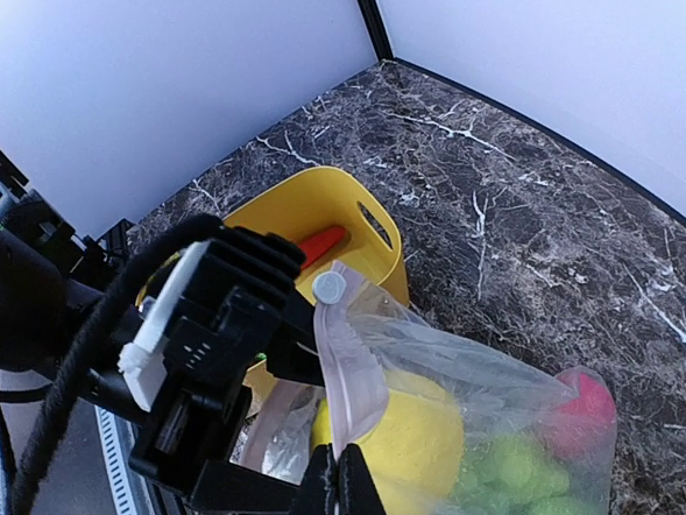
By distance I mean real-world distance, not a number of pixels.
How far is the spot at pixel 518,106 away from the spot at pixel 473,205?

24.2 cm

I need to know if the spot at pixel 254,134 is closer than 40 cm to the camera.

Nope

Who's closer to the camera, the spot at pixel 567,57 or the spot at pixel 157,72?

The spot at pixel 567,57

